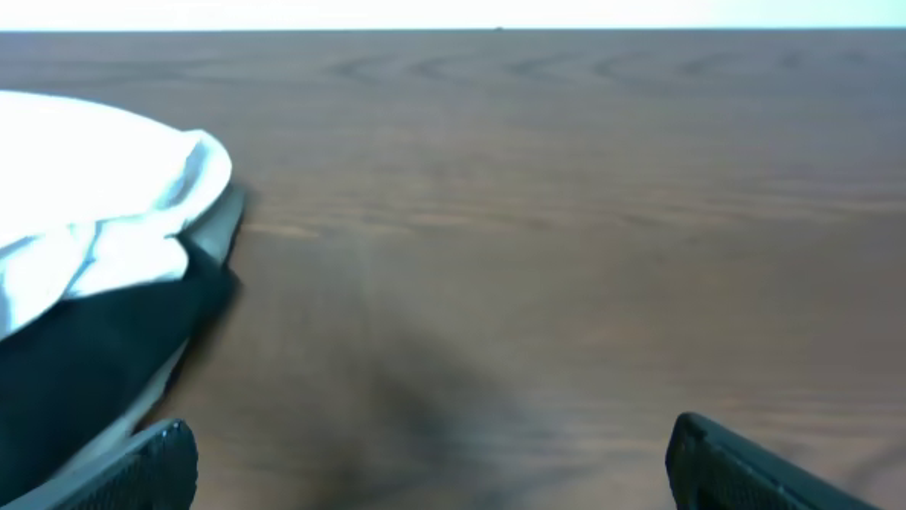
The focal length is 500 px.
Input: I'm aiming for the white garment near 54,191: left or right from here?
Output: left
